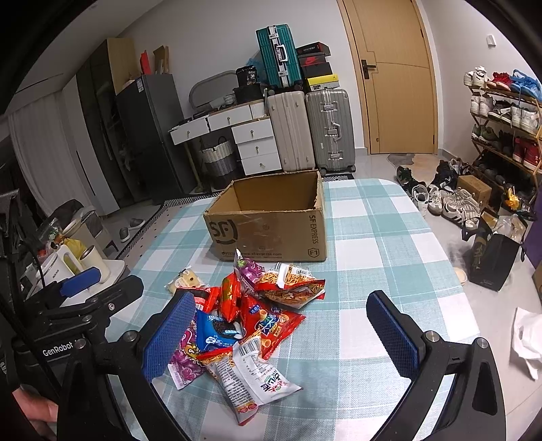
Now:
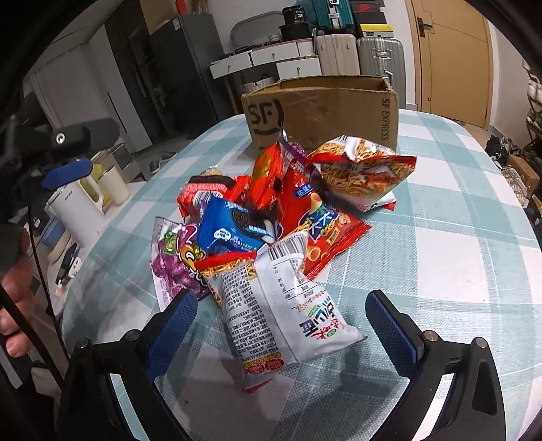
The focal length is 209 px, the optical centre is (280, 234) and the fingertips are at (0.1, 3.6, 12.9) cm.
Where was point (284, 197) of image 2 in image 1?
[243, 311]
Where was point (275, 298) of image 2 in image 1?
[246, 375]
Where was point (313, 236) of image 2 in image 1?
[264, 333]
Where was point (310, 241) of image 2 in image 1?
[263, 336]
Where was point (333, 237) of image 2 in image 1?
[277, 332]
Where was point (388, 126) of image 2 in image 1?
[316, 234]
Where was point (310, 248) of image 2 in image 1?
[263, 340]
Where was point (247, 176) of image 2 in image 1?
[217, 288]
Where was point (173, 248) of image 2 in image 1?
[177, 344]
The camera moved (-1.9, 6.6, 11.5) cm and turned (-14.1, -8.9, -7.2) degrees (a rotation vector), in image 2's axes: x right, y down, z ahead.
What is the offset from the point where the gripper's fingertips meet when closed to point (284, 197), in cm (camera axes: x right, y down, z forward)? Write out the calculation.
Same point in image 1: (243, 311)
Lens distortion: too large to triangulate
Estimated depth ≈ 17.8 cm
Right of the camera = (x - centre x) * depth / focal length = (284 - 280) * 17.8 / 209 = 0.3 cm
Down from the camera = (y - centre y) * depth / focal length = (197 - 234) * 17.8 / 209 = -3.2 cm
From the fingertips = (right, down, depth) - fingertips = (0.3, -3.2, 17.8) - (0.1, 3.6, 12.9) = (0.2, -6.8, 4.9) cm
Is that point where the fingertips would close? no
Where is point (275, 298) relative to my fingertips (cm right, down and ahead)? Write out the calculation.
Same point in image 1: (246, 375)
Lens distortion: too large to triangulate
Estimated depth ≈ 11.9 cm
Right of the camera ≈ -0.3 cm
Down from the camera ≈ 3.8 cm
From the fingertips = (right, down, depth) - fingertips = (-0.3, 3.8, 11.9) - (0.1, 3.6, 12.9) = (-0.4, 0.2, -1.0) cm
Is that point where the fingertips would close? yes
